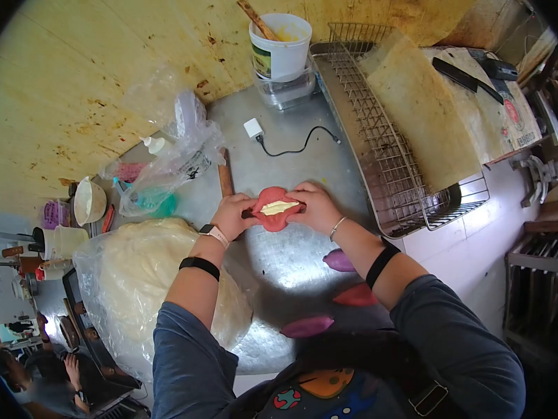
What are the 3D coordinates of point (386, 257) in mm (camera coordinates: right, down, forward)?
(184, 83, 330)

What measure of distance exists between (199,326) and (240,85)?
597 millimetres

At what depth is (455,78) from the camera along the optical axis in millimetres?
404

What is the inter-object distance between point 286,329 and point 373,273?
25.4 centimetres

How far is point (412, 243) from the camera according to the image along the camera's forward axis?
1.283 m

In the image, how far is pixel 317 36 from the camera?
406 mm

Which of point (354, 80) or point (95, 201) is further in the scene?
point (95, 201)

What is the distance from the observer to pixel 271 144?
0.523m

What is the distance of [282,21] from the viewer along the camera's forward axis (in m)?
0.325

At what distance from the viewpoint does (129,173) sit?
0.571 m

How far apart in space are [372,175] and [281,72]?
0.295m

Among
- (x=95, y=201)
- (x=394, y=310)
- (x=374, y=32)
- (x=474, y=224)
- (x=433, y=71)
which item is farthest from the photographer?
(x=474, y=224)

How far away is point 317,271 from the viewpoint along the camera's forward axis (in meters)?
0.471

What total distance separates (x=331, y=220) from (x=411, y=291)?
202 millimetres

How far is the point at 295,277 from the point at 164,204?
390mm

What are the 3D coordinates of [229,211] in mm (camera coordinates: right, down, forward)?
(-102, 4, 431)

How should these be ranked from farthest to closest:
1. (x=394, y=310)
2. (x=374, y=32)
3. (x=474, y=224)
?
(x=474, y=224), (x=374, y=32), (x=394, y=310)

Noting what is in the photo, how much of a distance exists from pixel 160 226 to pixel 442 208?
728 mm

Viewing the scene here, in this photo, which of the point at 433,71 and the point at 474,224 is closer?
the point at 433,71

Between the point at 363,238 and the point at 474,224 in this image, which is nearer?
the point at 363,238

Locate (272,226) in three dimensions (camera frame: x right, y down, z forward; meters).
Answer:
(-0.014, 0.038, 0.480)

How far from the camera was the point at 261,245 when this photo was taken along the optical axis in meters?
0.500

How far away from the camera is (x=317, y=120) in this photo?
0.508m
